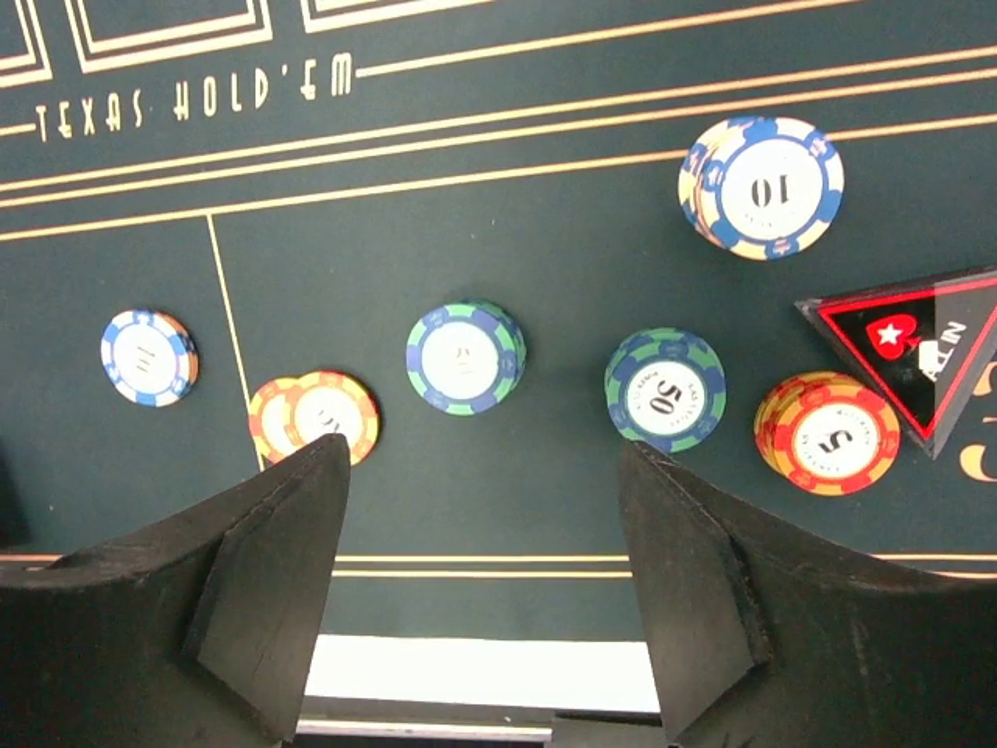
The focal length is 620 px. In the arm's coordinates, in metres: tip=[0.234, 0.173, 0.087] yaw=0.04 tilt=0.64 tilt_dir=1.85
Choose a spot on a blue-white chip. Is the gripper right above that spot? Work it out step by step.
Blue-white chip: at (147, 349)
Going straight down, the gripper lands at: (521, 376)
Gap right in the image ≈ -0.154 m
Gap up in the image ≈ 0.003 m
Image right, in the arm's axes = (cos(yaw), sin(yaw)) = (cos(0.04), sin(0.04)) = (0.999, 0.040)
Image up, in the arm's axes = (-sin(yaw), cos(yaw)) = (-0.040, 0.999)
Move = gap right * image right + gap up * image up = -0.154 * (0.999, 0.040) + 0.003 * (-0.040, 0.999) = (-0.154, -0.003) m
Target = tip + move = (0.234, 0.173) + (-0.154, -0.003) = (0.080, 0.170) m
Distance to move = sqrt((-0.154)^2 + (-0.003)^2) = 0.154 m
Lined up (within 0.02 m)? 0.154 >= 0.02, so no
